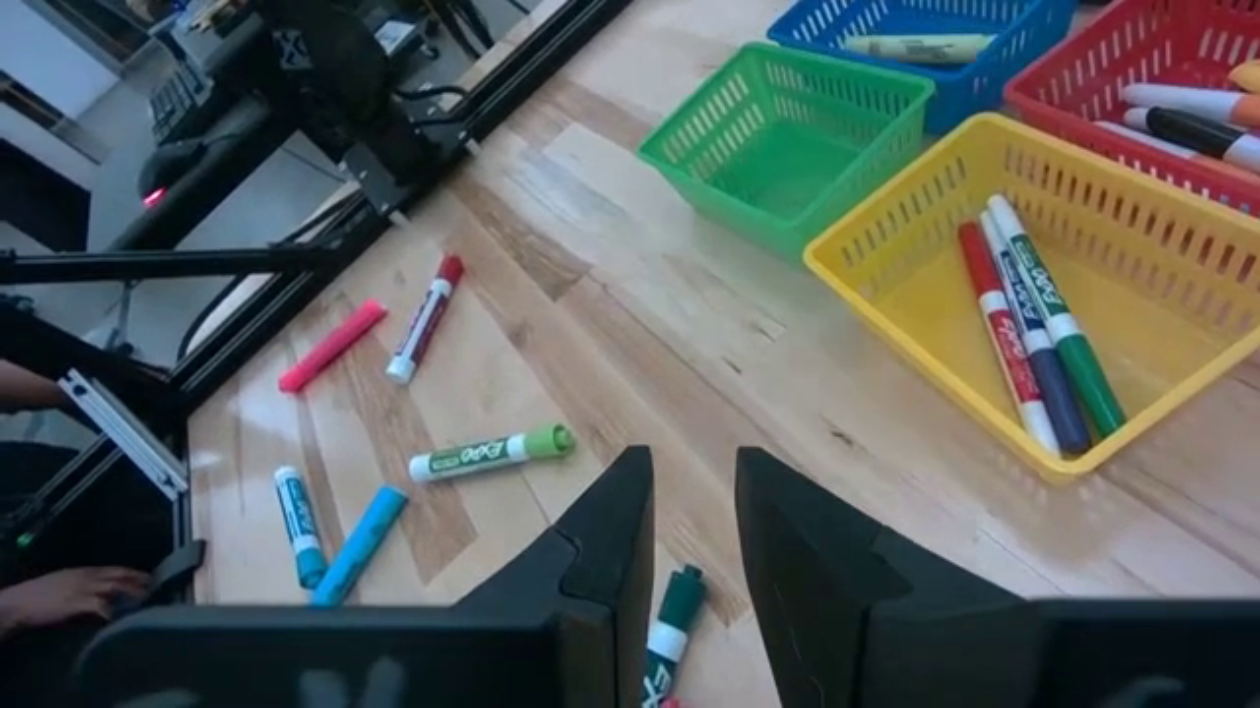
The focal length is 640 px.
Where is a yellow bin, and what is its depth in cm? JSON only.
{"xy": [1148, 248], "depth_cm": 26.1}
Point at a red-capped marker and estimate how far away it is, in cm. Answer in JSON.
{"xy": [991, 295], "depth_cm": 29.8}
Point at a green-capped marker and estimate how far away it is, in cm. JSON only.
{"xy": [548, 441], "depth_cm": 38.1}
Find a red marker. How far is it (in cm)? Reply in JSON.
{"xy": [404, 362], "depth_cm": 50.0}
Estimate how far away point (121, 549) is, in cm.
68.6
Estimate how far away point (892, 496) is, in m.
0.28
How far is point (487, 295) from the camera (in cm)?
51.8
